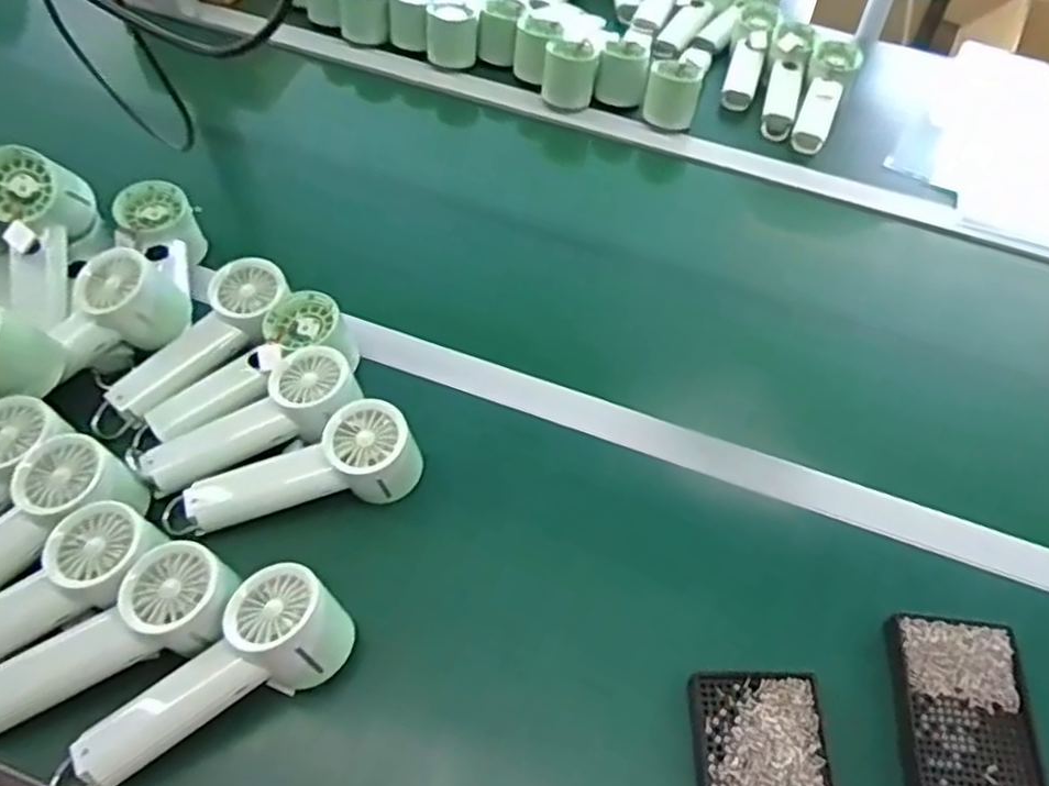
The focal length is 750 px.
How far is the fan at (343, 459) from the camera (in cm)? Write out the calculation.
Edges: (163, 510), (423, 465)
Physical span ≈ 20.3 cm
Span in pixels = √((423 - 163)² + (510 - 465)²) = 264 px
Depth = focal length × physical span / span in pixels = 750 × 20.3 / 264 = 57.7 cm
